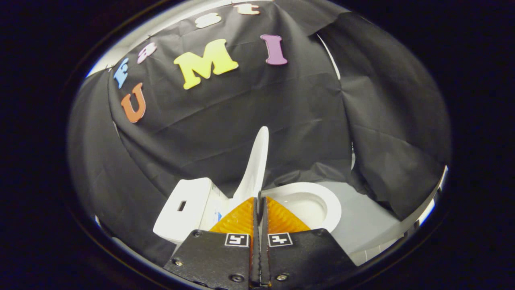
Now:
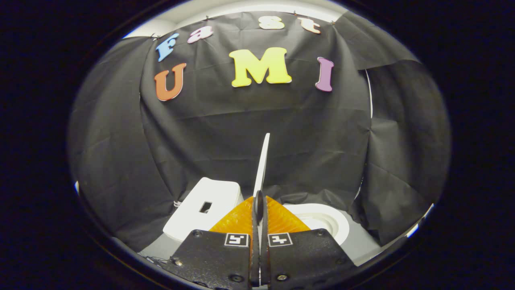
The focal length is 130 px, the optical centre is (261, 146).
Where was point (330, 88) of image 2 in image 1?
[284, 61]
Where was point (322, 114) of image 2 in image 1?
[283, 88]
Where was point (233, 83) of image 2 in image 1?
[185, 86]
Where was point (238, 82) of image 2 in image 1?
[189, 83]
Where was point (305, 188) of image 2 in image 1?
[296, 166]
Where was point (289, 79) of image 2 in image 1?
[236, 65]
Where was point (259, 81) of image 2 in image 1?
[207, 76]
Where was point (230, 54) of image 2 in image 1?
[174, 62]
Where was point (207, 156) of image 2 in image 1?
[189, 159]
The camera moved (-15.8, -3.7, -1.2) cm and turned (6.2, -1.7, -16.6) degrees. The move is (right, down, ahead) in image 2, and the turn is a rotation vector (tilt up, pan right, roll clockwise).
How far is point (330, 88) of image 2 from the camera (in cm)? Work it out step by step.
Match in image 1: (284, 61)
Lens distortion: too large to triangulate
Depth: about 75.0 cm
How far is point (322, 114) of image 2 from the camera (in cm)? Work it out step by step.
Match in image 1: (283, 88)
Lens distortion: too large to triangulate
Depth: about 85.3 cm
